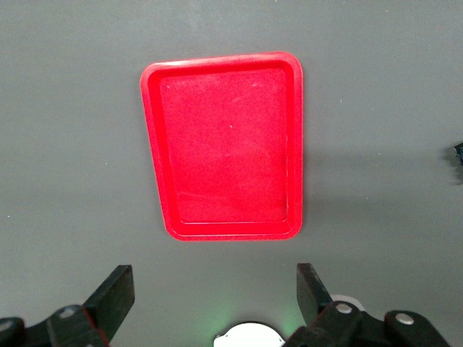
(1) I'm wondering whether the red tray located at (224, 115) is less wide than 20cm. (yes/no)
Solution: No
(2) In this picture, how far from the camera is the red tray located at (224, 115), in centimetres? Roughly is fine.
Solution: 50
